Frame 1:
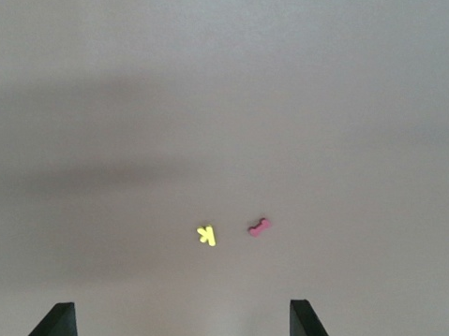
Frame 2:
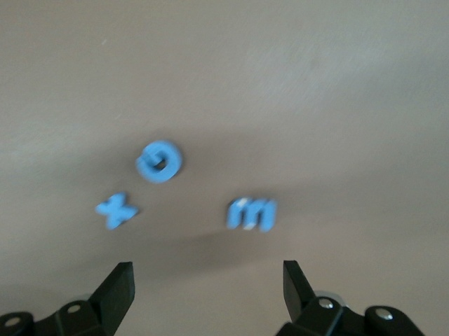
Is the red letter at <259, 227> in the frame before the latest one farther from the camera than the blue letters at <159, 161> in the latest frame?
yes
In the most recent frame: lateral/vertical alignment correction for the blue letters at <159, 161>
4.2 centimetres left, 5.9 centimetres up
